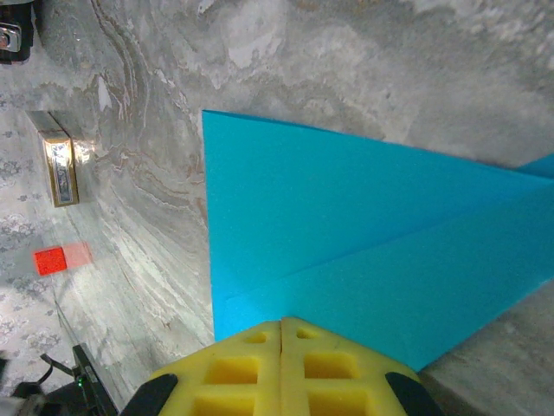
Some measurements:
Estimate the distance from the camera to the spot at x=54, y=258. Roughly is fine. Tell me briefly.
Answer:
42 centimeters or so.
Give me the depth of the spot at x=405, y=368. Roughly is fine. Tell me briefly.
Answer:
Approximately 6 centimeters.
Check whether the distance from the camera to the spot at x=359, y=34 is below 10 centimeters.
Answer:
yes
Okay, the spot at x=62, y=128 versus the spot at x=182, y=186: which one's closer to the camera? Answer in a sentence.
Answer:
I'd say the spot at x=182, y=186.
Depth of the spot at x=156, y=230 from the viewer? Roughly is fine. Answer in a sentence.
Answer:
The camera is 16 centimeters from the spot at x=156, y=230.
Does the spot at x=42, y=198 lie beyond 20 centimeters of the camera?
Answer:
yes
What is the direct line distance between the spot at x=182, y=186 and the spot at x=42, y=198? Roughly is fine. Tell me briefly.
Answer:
About 46 centimeters, straight-line.
